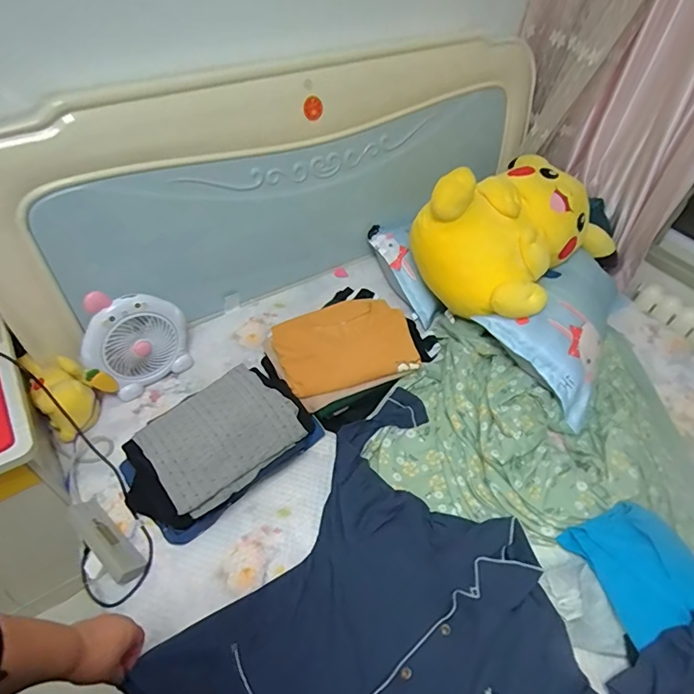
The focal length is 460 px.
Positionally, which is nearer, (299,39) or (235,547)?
(235,547)

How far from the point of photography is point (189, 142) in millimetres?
1091

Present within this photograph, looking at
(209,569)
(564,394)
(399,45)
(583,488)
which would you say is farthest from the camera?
(399,45)

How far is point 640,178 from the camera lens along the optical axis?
1.660 m

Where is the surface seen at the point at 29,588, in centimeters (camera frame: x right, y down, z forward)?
(-71.7, 54.4, 103.3)

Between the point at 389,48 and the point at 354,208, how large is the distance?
0.500 metres

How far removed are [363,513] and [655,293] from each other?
4.706 ft

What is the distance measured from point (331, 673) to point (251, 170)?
1184 mm

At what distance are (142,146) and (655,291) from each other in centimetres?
178.3

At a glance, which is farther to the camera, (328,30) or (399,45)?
(399,45)

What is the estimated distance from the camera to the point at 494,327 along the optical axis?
127.9 cm

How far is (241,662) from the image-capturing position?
80.6 cm

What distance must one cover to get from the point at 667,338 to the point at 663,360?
4.51 inches

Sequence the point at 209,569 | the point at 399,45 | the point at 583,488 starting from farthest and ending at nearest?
the point at 399,45 > the point at 583,488 > the point at 209,569

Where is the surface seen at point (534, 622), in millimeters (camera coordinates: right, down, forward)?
(384, 564, 938)

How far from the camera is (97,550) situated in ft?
3.406

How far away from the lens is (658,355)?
1583 millimetres

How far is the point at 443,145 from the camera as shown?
154.9 cm

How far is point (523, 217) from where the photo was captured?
1353 millimetres

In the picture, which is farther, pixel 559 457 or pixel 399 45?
pixel 399 45

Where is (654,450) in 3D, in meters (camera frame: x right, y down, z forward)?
(0.867, 0.292, 1.290)

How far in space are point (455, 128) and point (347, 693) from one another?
5.169 feet

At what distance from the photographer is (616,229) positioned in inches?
72.34
